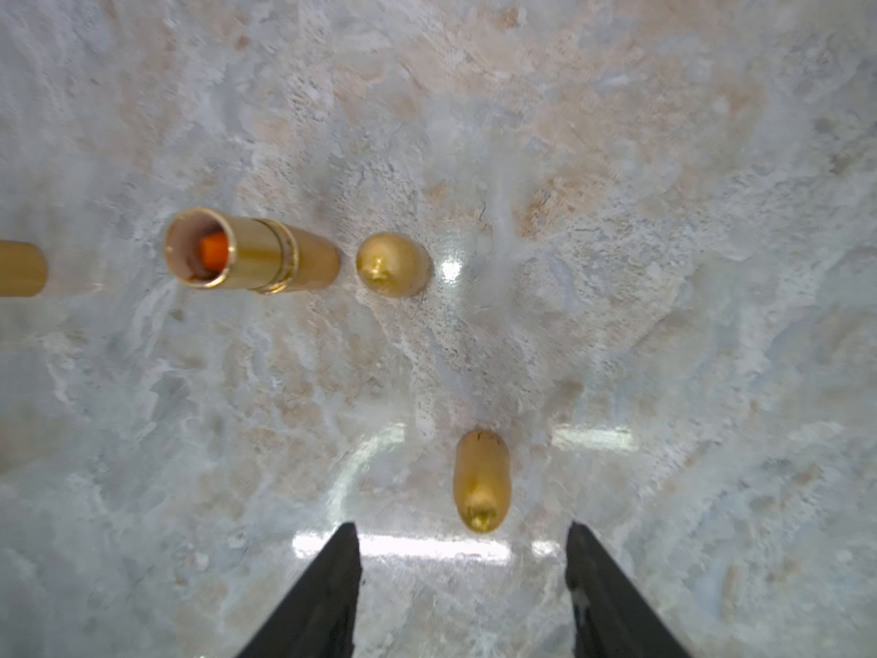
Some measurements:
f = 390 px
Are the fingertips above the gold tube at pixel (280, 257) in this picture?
No.

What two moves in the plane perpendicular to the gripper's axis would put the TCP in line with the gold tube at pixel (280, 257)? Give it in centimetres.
You'd move 5.0cm to the left and 5.6cm up.

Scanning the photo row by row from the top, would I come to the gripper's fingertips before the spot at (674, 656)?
Yes.

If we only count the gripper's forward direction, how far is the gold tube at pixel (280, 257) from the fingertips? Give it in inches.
1.4in from the fingertips.

